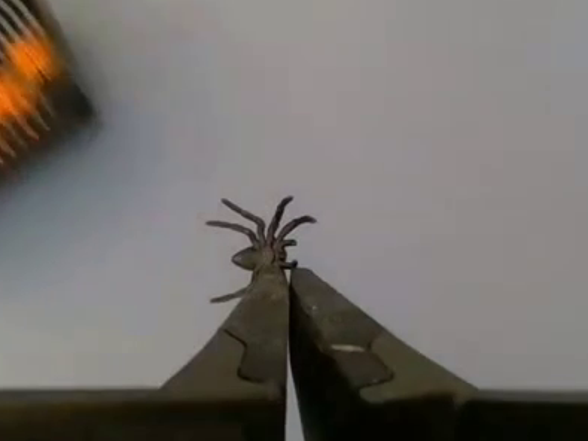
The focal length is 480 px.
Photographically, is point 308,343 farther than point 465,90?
No

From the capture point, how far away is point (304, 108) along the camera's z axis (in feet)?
0.726

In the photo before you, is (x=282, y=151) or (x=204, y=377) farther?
(x=282, y=151)

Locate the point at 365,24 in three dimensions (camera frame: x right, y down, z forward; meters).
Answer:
(0.033, -0.091, 0.229)

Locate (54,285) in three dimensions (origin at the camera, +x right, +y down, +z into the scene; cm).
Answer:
(-11.3, 3.1, 21.7)

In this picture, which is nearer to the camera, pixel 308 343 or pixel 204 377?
pixel 204 377

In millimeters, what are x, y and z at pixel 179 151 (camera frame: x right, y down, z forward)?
(-55, -33, 227)

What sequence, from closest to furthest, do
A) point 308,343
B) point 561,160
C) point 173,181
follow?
point 308,343
point 561,160
point 173,181

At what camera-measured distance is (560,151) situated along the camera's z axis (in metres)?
0.195

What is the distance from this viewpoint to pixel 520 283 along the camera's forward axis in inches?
7.20

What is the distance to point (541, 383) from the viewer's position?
0.565 feet

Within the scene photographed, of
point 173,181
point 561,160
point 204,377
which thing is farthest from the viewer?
point 173,181

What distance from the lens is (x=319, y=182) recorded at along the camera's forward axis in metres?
0.209

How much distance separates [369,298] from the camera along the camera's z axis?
7.50 inches

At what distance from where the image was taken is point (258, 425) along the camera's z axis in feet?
0.112

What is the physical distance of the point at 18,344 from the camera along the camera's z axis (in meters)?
0.211

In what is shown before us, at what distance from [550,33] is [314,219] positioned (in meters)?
0.124

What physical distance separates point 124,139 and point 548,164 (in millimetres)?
187

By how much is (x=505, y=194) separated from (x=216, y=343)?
15.6 centimetres

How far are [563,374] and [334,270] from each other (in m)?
0.084

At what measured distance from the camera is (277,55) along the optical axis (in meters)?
0.232

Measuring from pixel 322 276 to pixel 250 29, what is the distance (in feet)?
0.429
